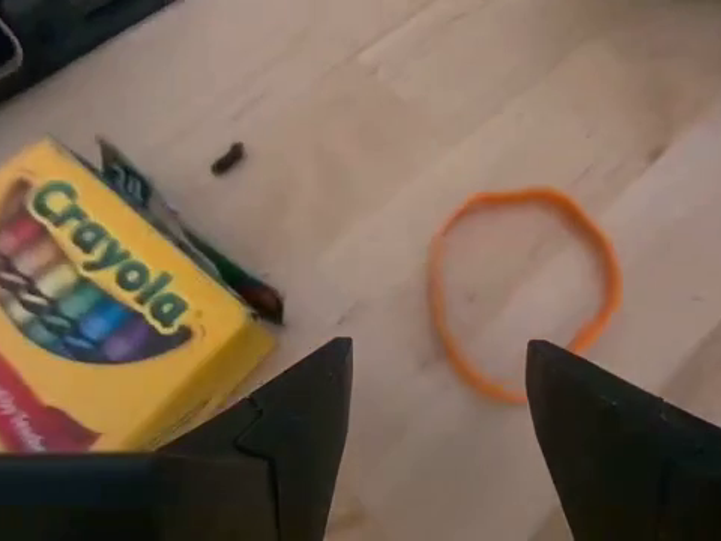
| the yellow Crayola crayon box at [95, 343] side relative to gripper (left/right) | left |
